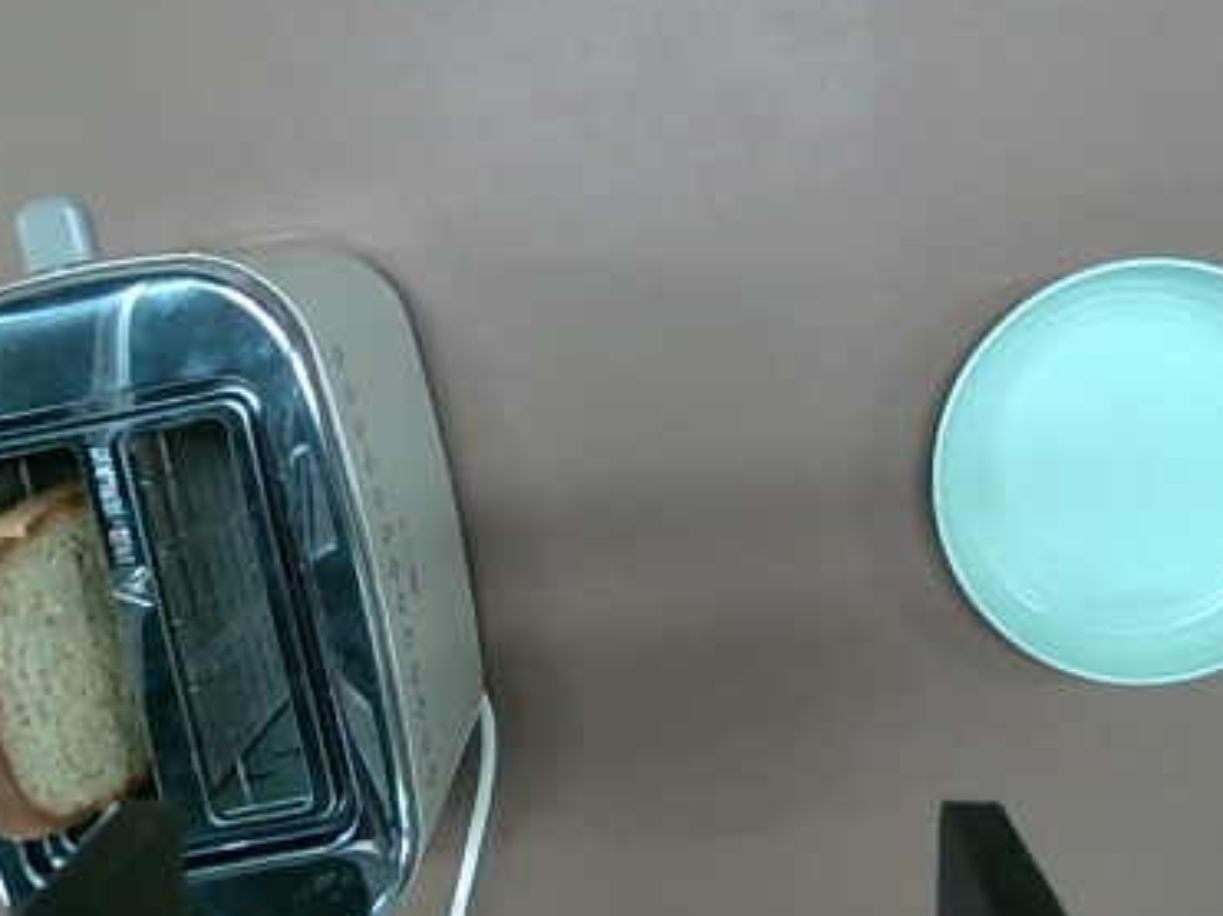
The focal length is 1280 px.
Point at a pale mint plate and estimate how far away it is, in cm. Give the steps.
Position in the image: (1152, 459)
Endpoints: (1148, 258), (1148, 680)
Size in the image = 680 - 258 = 422 px
Physical size ~ 19.9 cm
Depth = focal length * physical size / size in the image = 1280 * 19.9 / 422 = 60.4 cm
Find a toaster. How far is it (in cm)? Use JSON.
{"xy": [235, 400], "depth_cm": 42.4}
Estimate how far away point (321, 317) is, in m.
0.458
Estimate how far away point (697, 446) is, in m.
0.609
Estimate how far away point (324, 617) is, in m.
0.432
